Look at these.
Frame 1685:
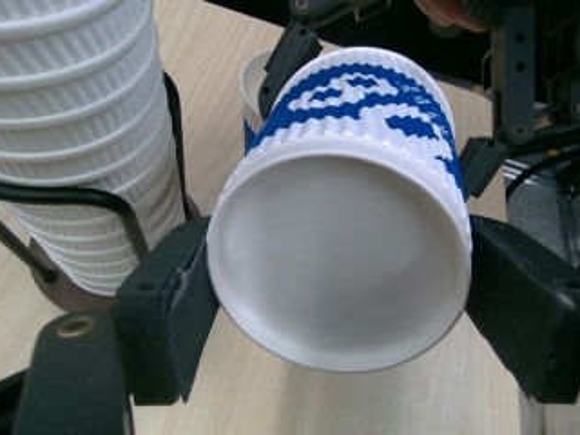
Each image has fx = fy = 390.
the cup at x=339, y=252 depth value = 3.2 in
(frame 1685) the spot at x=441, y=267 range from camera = 3.1 in
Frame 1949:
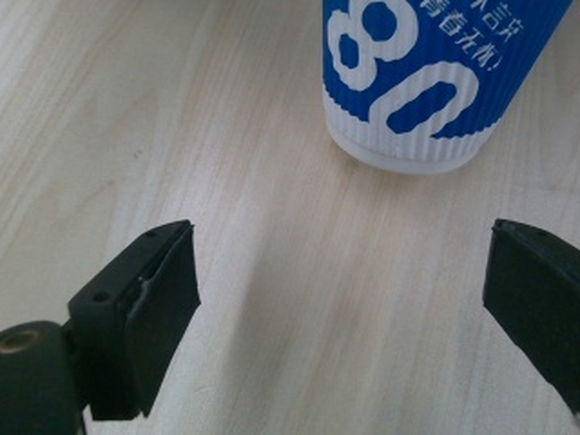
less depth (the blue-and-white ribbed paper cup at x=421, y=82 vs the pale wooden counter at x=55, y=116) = the blue-and-white ribbed paper cup
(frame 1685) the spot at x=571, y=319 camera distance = 2.5 in
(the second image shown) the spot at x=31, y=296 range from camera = 5.8 in
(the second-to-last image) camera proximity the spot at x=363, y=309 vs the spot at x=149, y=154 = the spot at x=363, y=309
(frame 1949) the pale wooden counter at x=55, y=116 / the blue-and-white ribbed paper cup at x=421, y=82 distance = 5.6 in
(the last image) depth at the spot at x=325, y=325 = 5.7 in
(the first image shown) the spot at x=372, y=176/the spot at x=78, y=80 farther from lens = the spot at x=78, y=80
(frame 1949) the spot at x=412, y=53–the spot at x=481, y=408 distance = 4.9 in
